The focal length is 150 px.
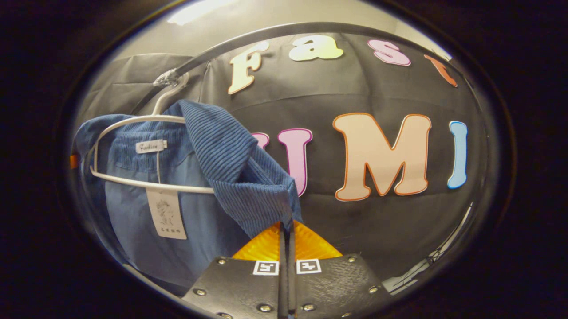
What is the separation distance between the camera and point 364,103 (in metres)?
0.363

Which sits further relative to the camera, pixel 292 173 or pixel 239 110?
pixel 239 110

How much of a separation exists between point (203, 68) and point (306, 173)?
3.358 feet

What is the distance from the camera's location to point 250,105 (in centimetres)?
52.8

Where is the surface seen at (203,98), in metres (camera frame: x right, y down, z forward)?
(-0.467, -0.420, 0.624)

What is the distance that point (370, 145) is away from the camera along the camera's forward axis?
13.95 inches

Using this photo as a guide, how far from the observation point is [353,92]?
0.374 m

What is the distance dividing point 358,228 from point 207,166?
0.489 metres

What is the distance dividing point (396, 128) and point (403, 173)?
0.164m

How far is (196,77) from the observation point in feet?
1.953

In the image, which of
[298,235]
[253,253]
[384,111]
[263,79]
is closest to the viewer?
[253,253]

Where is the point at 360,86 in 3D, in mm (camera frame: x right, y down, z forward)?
(254, -295, 363)

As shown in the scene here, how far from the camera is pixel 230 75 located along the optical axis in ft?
1.910

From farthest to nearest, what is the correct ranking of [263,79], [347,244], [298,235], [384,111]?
[263,79], [347,244], [384,111], [298,235]

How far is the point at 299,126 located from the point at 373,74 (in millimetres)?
378

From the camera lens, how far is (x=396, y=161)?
0.334 metres

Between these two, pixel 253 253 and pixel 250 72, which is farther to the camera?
pixel 250 72

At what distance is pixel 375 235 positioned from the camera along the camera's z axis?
363 mm

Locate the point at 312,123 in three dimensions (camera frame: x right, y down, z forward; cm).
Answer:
(8.6, -14.4, 43.4)

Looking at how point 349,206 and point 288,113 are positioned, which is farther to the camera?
point 288,113

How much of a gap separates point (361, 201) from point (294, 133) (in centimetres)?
33.4

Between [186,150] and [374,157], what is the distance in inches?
17.26

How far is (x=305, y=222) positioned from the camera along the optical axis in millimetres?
450
